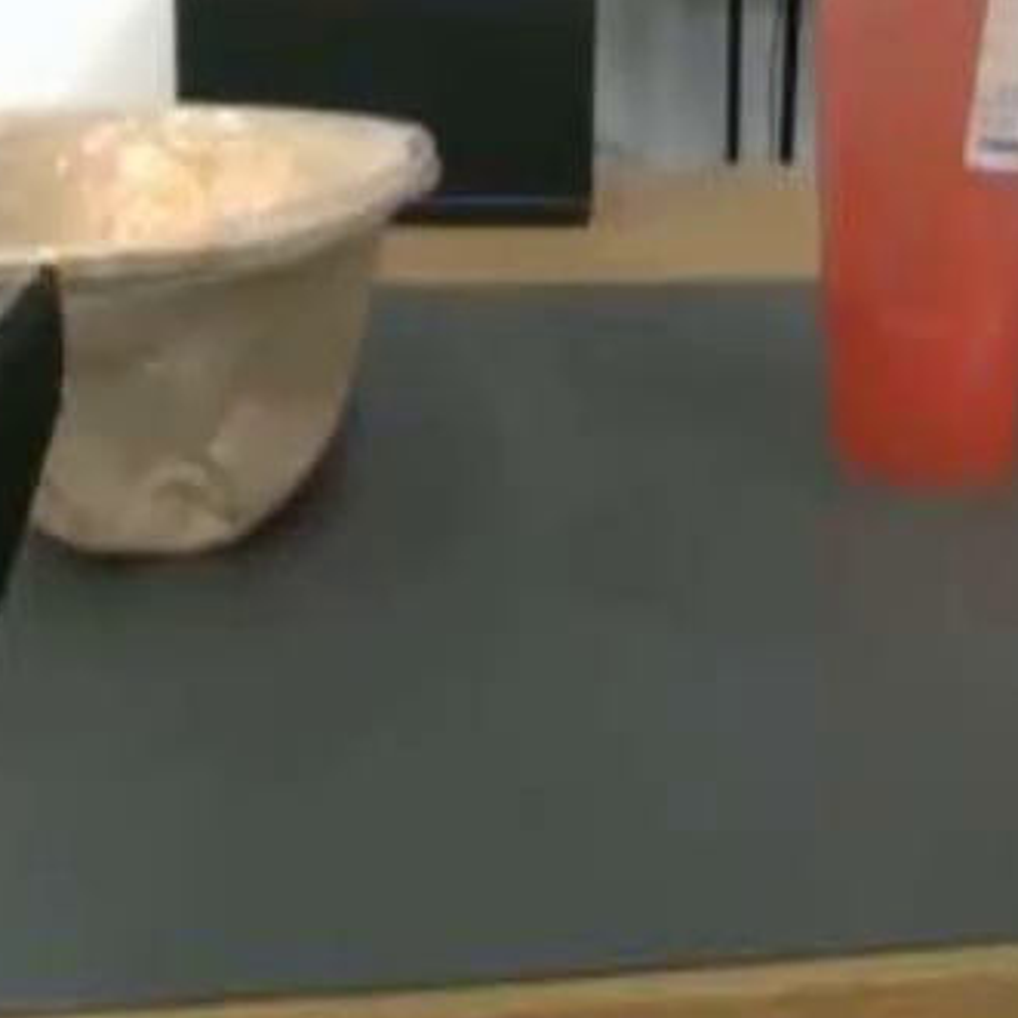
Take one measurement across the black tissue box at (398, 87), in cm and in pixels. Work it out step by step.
True size: about 19.2 cm
Opposite edges: (177, 83), (592, 92)
Size in the image = sqrt((592 - 177)^2 + (92 - 83)^2) = 415 px
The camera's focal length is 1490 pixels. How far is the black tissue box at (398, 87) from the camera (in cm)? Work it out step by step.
Depth = focal length * true size / size in the image = 1490 * 19.2 / 415 = 68.9 cm
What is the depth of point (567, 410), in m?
0.479
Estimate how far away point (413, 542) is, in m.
0.392
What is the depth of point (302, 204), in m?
0.334
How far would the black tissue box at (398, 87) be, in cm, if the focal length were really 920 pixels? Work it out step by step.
Depth = focal length * true size / size in the image = 920 * 19.2 / 415 = 42.6 cm
